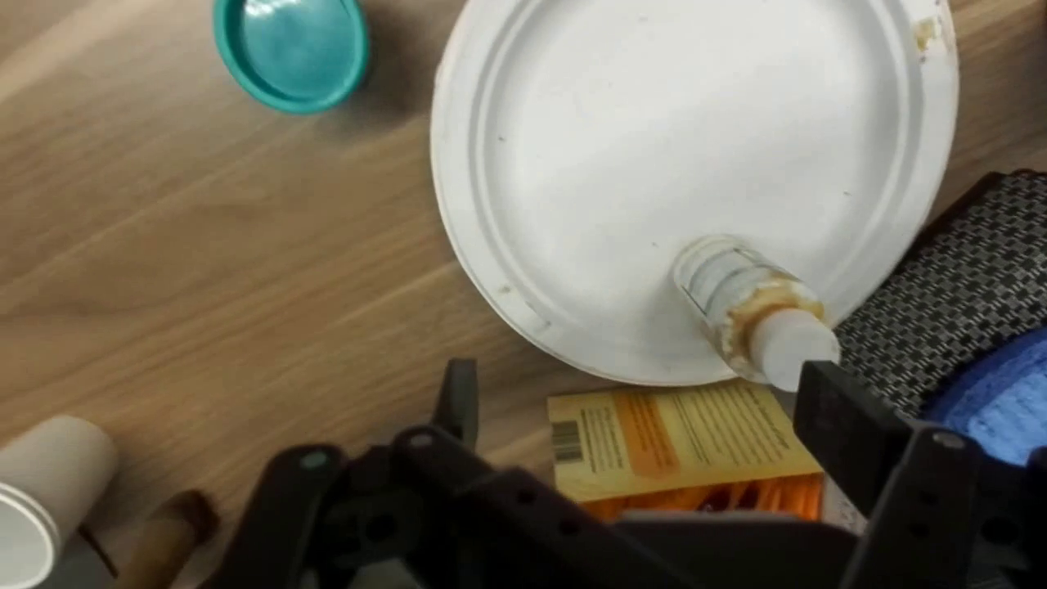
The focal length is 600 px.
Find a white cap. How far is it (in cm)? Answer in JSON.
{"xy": [794, 340], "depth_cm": 19.8}
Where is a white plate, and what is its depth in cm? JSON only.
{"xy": [652, 123], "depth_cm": 26.4}
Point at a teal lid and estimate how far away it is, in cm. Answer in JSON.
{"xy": [292, 42], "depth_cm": 20.3}
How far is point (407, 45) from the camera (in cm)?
25.3
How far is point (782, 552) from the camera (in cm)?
8.9
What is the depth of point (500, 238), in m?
0.269
